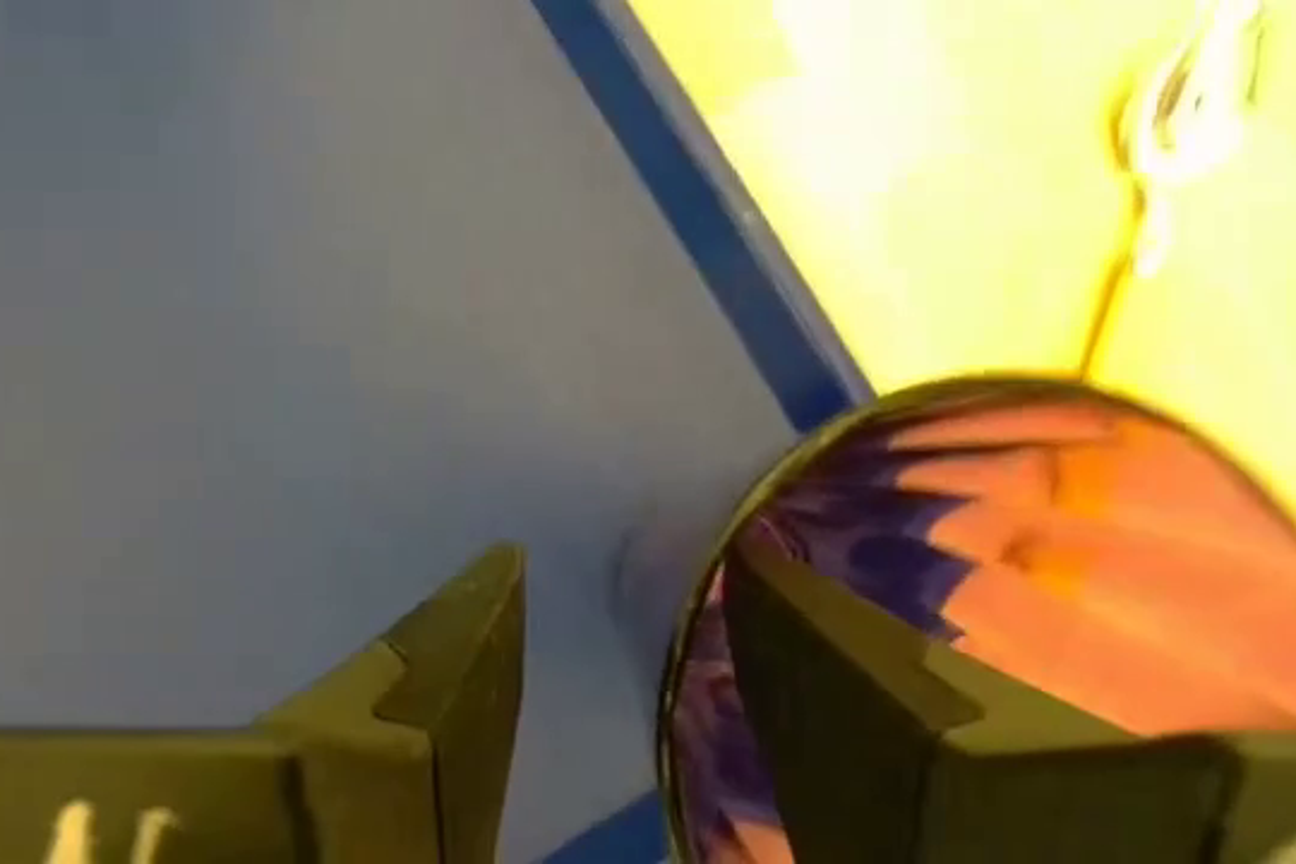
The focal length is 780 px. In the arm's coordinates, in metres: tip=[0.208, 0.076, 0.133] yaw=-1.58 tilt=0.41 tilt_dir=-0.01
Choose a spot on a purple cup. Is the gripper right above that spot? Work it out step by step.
Purple cup: at (1023, 598)
Going straight down, the gripper lands at: (576, 519)
Offset right in the picture ≈ 0.147 m
Offset up in the picture ≈ -0.025 m
Picture right, in the arm's axes = (cos(yaw), sin(yaw)) = (cos(-1.58), sin(-1.58)) = (-0.009, -1.000)
Picture up, in the arm's axes = (-sin(yaw), cos(yaw)) = (1.000, -0.009)
Move = offset right × picture right + offset up × picture up = 0.147 × (-0.009, -1.000) + (-0.025) × (1.000, -0.009) = (-0.026, -0.147) m
Goal = tip + move = (0.208, 0.076) + (-0.026, -0.147) = (0.182, -0.071) m
Distance to move = √((-0.026)² + (-0.147)²) = 0.149 m
Lined up (within 0.02 m)? 0.149 ≥ 0.02, so no
